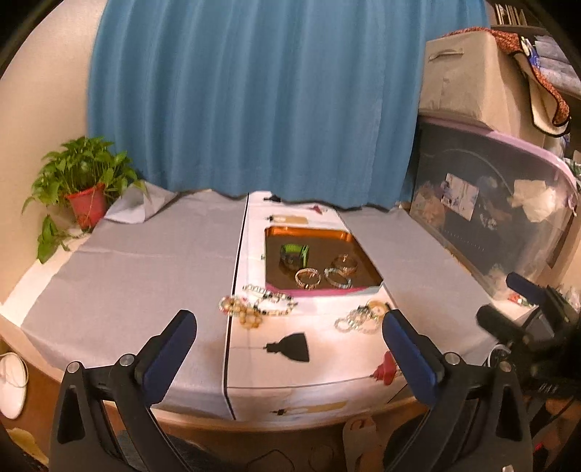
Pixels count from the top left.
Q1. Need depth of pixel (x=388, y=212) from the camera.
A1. about 0.859 metres

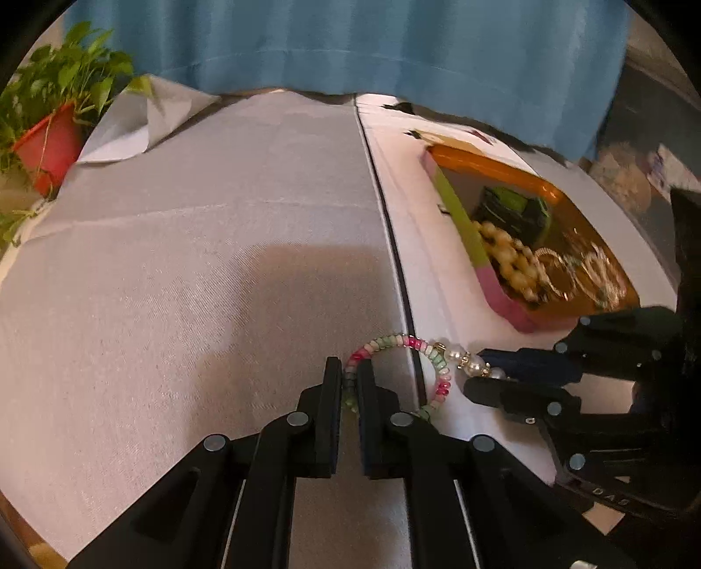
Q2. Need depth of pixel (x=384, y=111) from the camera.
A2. about 0.421 metres

